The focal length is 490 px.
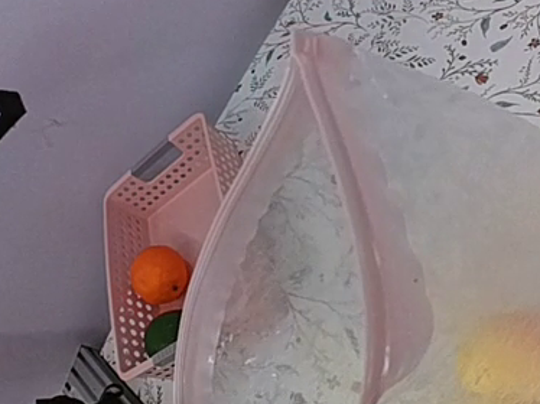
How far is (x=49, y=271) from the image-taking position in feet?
2.249

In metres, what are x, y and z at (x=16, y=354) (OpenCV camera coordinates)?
(-0.395, 0.232, 0.670)

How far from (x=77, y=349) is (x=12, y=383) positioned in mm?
124

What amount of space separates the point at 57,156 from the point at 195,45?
279mm

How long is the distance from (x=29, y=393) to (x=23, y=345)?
0.088 m

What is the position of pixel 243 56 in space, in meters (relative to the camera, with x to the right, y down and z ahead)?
(-0.050, -0.249, 0.827)

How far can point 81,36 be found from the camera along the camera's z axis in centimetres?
63.1

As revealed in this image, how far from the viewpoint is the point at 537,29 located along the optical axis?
0.469m

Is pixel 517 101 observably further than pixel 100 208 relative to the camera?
No

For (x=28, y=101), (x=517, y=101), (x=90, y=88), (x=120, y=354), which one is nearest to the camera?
(x=517, y=101)

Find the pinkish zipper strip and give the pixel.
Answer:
(357,201)

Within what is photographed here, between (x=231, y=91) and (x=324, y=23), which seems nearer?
(x=324, y=23)

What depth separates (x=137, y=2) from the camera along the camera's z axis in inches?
26.37

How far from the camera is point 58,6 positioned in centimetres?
59.4

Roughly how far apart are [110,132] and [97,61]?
0.105 metres

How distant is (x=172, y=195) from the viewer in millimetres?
728

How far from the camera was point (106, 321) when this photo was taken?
2.519ft

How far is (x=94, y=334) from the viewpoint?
2.479ft
